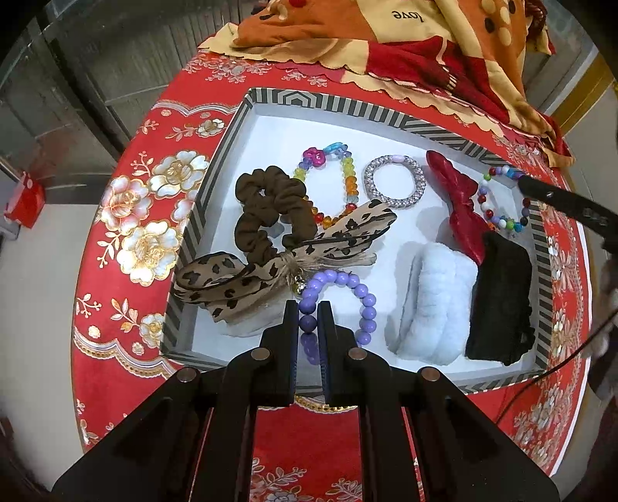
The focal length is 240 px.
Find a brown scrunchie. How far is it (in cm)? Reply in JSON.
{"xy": [284, 192], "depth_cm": 15.9}
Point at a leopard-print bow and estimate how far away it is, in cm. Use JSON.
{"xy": [226, 286], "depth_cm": 12.5}
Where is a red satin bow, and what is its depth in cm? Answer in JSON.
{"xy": [468, 227], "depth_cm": 15.2}
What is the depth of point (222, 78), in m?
0.236
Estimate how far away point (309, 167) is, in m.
0.193
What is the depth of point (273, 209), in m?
0.159
